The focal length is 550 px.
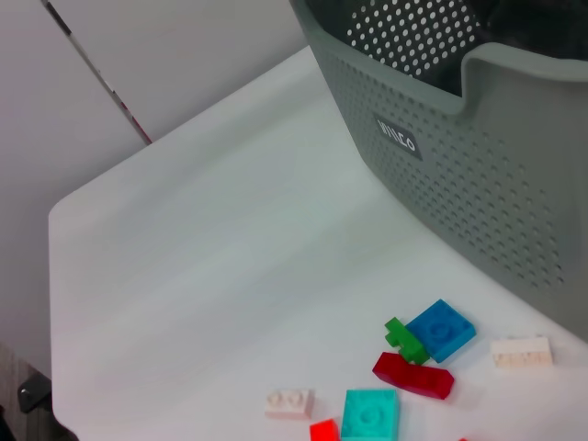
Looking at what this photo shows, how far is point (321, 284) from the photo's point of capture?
0.437 m

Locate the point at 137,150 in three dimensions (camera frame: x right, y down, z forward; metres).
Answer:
(-0.225, -0.103, 0.776)

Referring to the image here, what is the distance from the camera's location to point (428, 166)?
33.9 centimetres

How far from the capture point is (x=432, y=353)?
34.2 cm

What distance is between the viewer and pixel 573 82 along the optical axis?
18.2cm

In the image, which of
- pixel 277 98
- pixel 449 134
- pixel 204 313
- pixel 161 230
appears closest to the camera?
pixel 449 134

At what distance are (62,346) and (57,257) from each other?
0.155 m

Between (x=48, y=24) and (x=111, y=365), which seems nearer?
(x=111, y=365)

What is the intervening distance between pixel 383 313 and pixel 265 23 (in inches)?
19.60

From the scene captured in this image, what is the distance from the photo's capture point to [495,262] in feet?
1.115

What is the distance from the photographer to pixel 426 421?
12.78 inches

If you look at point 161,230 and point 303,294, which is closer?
point 303,294

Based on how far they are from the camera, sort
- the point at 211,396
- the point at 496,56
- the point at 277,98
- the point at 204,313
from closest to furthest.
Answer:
1. the point at 496,56
2. the point at 211,396
3. the point at 204,313
4. the point at 277,98

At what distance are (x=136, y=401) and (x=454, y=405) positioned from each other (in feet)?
0.802

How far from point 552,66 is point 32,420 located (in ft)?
5.661

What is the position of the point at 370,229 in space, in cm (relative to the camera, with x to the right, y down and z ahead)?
(5.9, 0.4, 45.8)

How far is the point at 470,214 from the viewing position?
32.7 centimetres

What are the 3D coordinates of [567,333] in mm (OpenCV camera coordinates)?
(155, 64, 326)

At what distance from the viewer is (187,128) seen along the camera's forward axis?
749 mm

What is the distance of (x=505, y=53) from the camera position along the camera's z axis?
203mm

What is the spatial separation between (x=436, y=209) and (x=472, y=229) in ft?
0.123

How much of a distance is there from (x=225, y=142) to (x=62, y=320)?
0.881 ft

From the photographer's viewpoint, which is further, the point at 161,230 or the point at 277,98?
the point at 277,98
